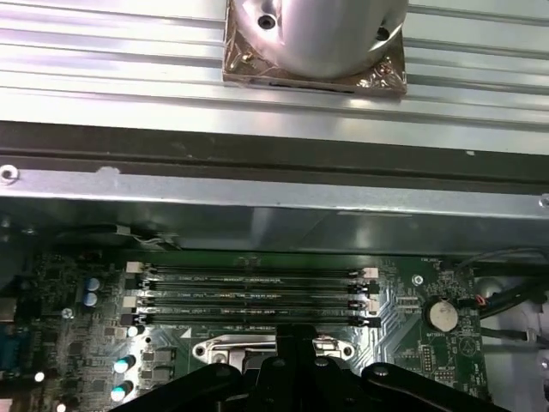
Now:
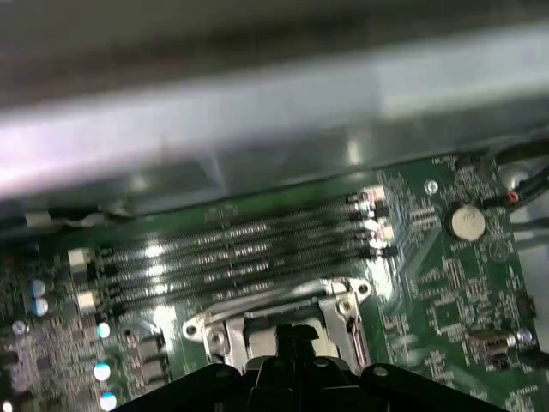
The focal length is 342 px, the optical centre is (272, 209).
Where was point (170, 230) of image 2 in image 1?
[205, 265]
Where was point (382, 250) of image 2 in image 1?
[368, 320]
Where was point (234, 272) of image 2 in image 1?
[246, 311]
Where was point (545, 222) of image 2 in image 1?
[513, 334]
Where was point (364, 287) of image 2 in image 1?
[349, 350]
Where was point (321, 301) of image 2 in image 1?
hidden
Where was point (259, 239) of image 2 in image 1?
[272, 289]
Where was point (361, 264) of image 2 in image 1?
[350, 330]
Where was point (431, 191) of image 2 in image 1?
[417, 283]
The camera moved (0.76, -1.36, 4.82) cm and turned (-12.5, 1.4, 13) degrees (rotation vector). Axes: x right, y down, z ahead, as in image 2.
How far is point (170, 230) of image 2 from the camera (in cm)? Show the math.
Match in image 1: (205, 265)
Lens distortion: small
Corrected for the turn = (205, 265) rotated by (12.5, -1.4, -13) degrees = (203, 205)
Disparity in x = 203 - 170 = 33 px
Pixels from centre = 203 - 272 = -69 px
Depth = (focal length × move right - pixels from centre × move ahead) / disparity = (342 × 0.76 - (-69) × 4.82) / 33 = (259.92 - (-332.58)) / 33 = 592.5 / 33 = 18.0 cm
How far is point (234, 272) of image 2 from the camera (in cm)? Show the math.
Match in image 1: (246, 311)
Lens distortion: small
Corrected for the turn = (246, 311) rotated by (12.5, -1.4, -13) degrees = (253, 238)
Disparity in y = 238 - 272 = -34 px
Pixels from centre = 238 - 209 = 29 px
Depth = (focal length × move down - pixels from centre × move ahead) / disparity = (342 × (-1.36) - 29 × 4.82) / (-34) = (-465.12 - 139.78) / (-34) = -604.9 / (-34) = 17.8 cm
